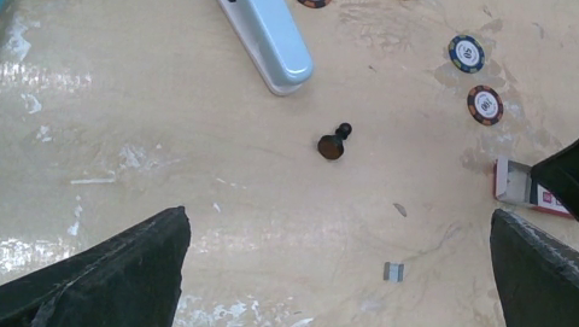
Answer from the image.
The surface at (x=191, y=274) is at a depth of 36.6cm.
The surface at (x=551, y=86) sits 50.3cm from the camera.
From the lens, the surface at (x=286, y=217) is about 39.3cm away.
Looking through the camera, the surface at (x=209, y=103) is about 39.8cm away.
